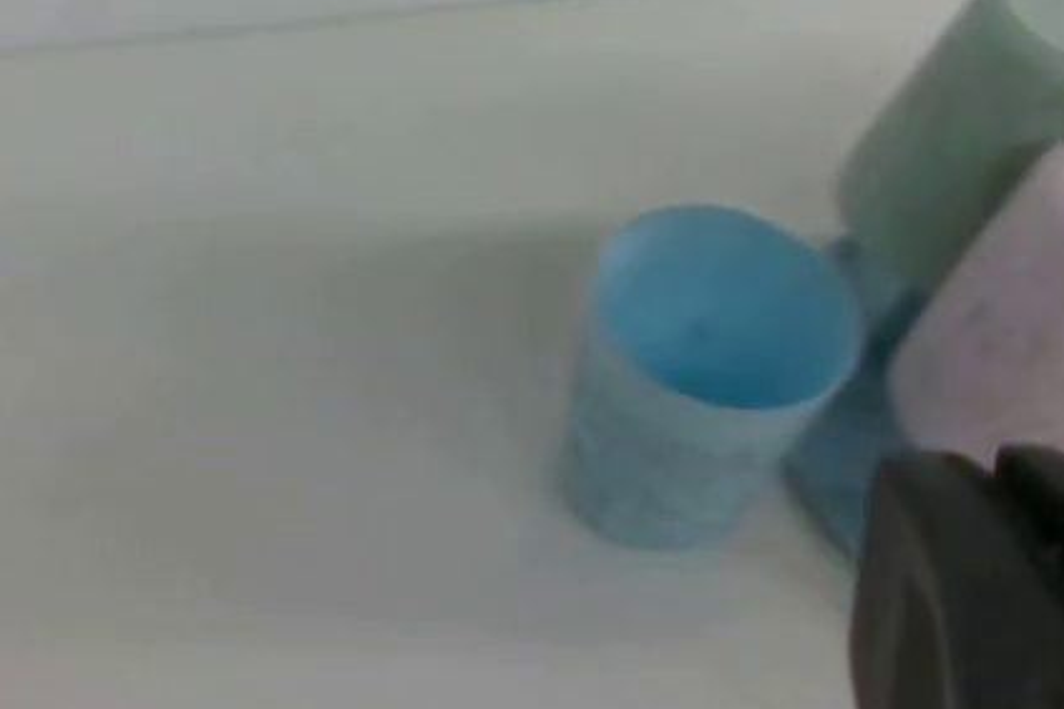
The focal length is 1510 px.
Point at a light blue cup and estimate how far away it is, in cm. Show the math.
Location: (698, 373)
Opposite edges: (679, 545), (748, 215)
Apparent span = √((748 - 679)² + (545 - 215)²) = 337 px
Actual span ≈ 10.4 cm
Distance from the camera = focal length × actual span / apparent span = 1510 × 10.4 / 337 = 46.6 cm
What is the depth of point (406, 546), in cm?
47.3
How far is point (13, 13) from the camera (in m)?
0.620
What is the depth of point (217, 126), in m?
0.608
